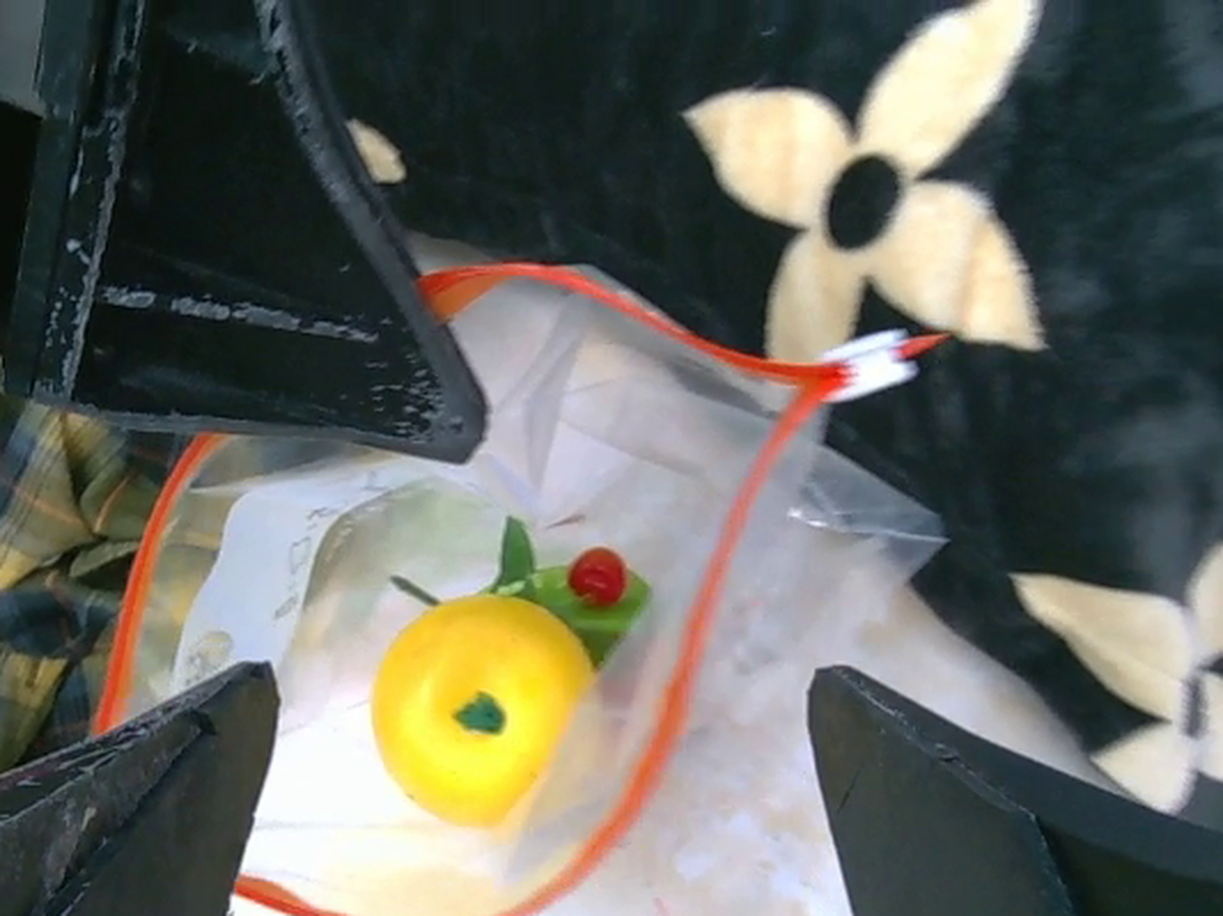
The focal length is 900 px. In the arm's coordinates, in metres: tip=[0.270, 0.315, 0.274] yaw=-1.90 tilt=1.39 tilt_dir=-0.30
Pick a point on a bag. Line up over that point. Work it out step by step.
Bag: pixel (499, 637)
Spot straight below the gripper: (636, 908)
Error right in the picture ≈ -0.034 m
Error up in the picture ≈ 0.066 m
Picture right, in the arm's axes = (cos(yaw), sin(yaw)) = (cos(-1.90), sin(-1.90)) = (-0.323, -0.946)
Picture up, in the arm's axes = (-sin(yaw), cos(yaw)) = (0.946, -0.323)
Move = error right * picture right + error up * picture up = -0.034 * (-0.323, -0.946) + 0.066 * (0.946, -0.323) = (0.073, 0.011) m
New position = tip + move = (0.270, 0.315) + (0.073, 0.011) = (0.343, 0.326) m
Length of the move = sqrt(0.073^2 + 0.011^2) = 0.074 m
Lined up already (within 0.02 m)? 0.074 >= 0.02, so no
